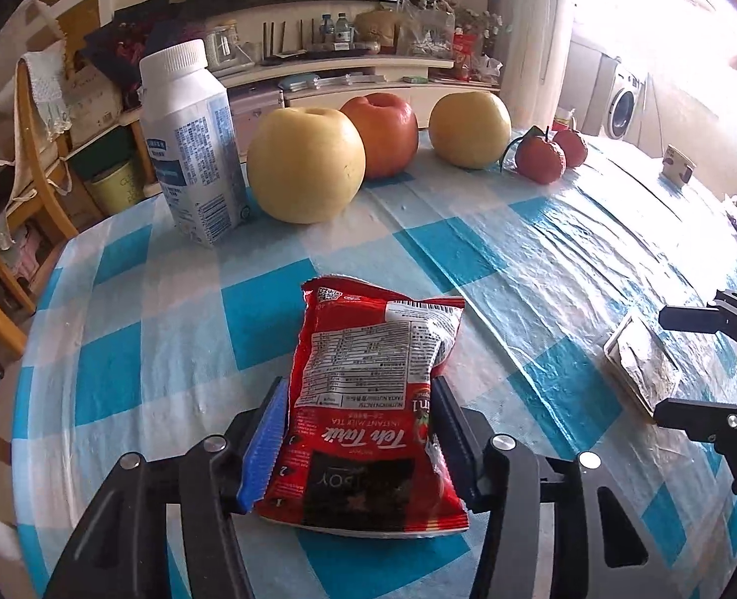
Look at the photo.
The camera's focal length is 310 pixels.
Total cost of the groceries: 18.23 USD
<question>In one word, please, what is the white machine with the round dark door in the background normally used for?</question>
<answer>Laundry</answer>
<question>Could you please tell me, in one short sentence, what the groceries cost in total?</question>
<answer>The groceries cost 18.23 USD in total.</answer>
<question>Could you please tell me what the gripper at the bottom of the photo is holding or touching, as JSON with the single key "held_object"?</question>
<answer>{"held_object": "red instant milk tea packet"}</answer>
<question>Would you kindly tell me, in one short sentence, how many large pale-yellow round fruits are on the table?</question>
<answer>There are two large pale-yellow round fruits on the table.</answer>
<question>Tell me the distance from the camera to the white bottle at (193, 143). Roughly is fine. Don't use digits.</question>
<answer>Five inches</answer>
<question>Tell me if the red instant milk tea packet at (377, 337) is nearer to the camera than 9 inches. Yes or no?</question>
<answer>Yes</answer>
